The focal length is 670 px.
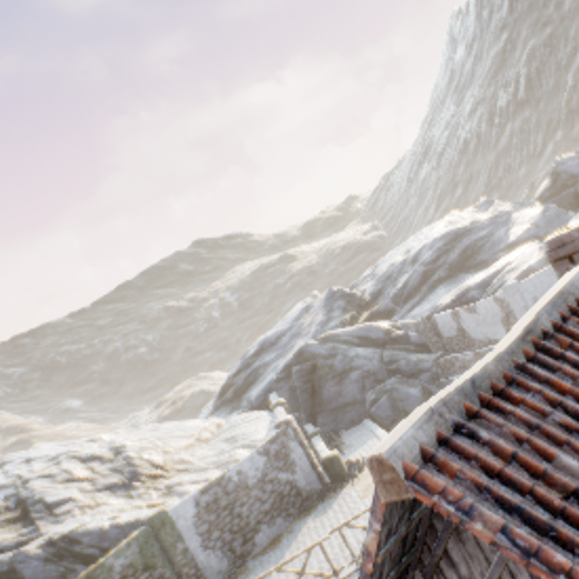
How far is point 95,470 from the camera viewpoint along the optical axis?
31.6 m

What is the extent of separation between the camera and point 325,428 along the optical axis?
3582cm

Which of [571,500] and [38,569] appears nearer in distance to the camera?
[571,500]

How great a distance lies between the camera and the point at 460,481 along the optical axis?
403cm

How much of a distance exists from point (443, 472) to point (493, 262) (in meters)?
39.7

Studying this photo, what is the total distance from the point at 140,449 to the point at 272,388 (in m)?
9.10

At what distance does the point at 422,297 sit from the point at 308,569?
82.1 ft

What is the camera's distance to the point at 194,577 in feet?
73.6

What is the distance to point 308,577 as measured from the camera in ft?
63.5

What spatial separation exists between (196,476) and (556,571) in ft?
90.4

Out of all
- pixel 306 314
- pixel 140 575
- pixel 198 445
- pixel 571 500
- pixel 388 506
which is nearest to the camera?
pixel 571 500

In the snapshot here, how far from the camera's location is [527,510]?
3.79 meters

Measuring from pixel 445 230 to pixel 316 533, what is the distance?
29391 millimetres

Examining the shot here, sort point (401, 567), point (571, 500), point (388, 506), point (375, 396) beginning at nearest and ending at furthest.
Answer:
point (571, 500) < point (388, 506) < point (401, 567) < point (375, 396)

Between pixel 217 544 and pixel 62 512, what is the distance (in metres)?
8.02

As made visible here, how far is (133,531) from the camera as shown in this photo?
2409cm

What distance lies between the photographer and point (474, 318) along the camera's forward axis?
31.3m

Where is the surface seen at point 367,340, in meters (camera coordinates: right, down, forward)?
(4.44, 2.78, 36.63)

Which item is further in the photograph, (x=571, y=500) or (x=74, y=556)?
(x=74, y=556)

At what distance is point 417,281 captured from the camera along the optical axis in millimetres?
43558

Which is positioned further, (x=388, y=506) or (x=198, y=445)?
(x=198, y=445)

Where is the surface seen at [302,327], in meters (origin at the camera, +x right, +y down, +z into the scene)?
(1.11, 2.45, 43.79)

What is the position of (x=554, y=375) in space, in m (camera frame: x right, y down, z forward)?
(2.08, 0.68, 4.98)
